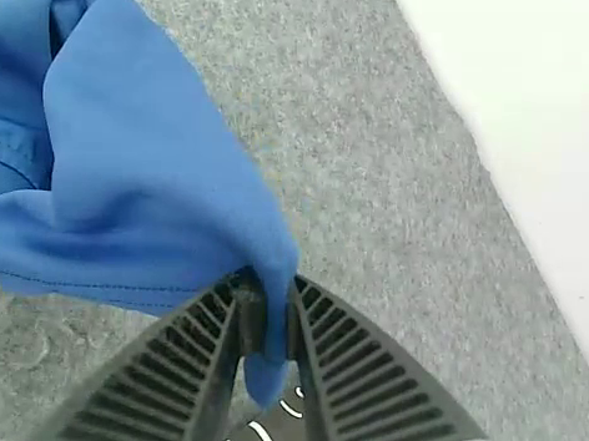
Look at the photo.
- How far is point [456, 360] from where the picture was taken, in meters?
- 0.482 m
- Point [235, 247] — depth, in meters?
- 0.133 m
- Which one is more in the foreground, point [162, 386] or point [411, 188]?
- Point [162, 386]
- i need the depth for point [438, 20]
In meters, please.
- 0.474 m
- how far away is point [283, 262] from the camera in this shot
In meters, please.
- 0.130 m
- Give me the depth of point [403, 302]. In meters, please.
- 0.453 m
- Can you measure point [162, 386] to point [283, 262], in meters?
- 0.044 m
